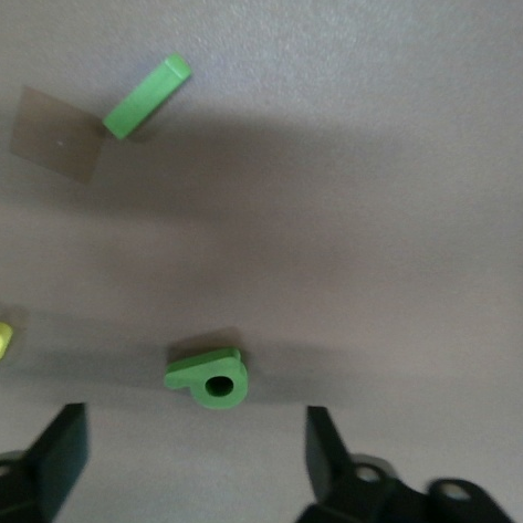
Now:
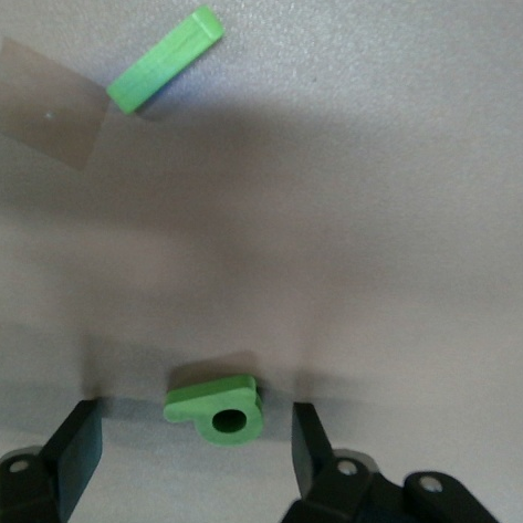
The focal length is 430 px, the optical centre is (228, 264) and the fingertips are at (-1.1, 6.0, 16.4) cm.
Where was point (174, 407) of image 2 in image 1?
[172, 375]
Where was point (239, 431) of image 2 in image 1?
[228, 395]
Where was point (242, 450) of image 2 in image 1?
[233, 413]
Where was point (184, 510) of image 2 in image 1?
[189, 469]
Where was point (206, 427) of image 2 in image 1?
[200, 392]
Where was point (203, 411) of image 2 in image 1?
[197, 378]
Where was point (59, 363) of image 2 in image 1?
[77, 342]
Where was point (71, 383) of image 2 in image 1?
[88, 359]
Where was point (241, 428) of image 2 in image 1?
[229, 392]
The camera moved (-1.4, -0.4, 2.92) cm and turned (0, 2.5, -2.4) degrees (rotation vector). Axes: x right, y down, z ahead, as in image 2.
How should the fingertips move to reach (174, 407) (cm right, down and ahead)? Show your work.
In image 1: (172, 375)
Lens distortion: small
With the camera's turn undone = (172, 375) rotated by (0, -2.5, 2.4) degrees = (148, 373)
Shift in y = 373 - 407 = -34 px
Pixels from centre = 373 - 264 = 109 px
Depth = (focal length × move down - pixels from centre × move ahead) / shift = (430 × (-0.4) - 109 × 2.92) / (-34) = (-172 - 318.28) / (-34) = -490.28 / (-34) = 14.4 cm
Right of the camera = (x - centre x) × depth / focal length = (174 - 228) × 14.4 / 430 = -1.8 cm
Down from the camera = (y - centre y) × depth / focal length = (407 - 264) × 14.4 / 430 = 4.8 cm
From the fingertips = (right, down, depth) - fingertips = (-1.8, 4.8, 14.4) - (-1.1, 6.0, 16.4) = (-0.7, -1.2, -2.0) cm
Between the fingers? maybe
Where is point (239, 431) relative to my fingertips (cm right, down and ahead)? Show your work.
In image 1: (228, 395)
Lens distortion: small
With the camera's turn undone = (228, 395) rotated by (0, -2.5, 2.4) degrees = (204, 395)
Shift in y = 395 - 431 = -36 px
Pixels from centre = 395 - 264 = 131 px
Depth = (focal length × move down - pixels from centre × move ahead) / shift = (430 × (-0.4) - 131 × 2.92) / (-36) = (-172 - 382.52) / (-36) = -554.52 / (-36) = 15.4 cm
Right of the camera = (x - centre x) × depth / focal length = (239 - 228) × 15.4 / 430 = 0.4 cm
Down from the camera = (y - centre y) × depth / focal length = (431 - 264) × 15.4 / 430 = 6.0 cm
From the fingertips = (right, down, depth) - fingertips = (0.4, 6.0, 15.4) - (-1.1, 6.0, 16.4) = (1.5, 0.0, -1.0) cm
Between the fingers? yes
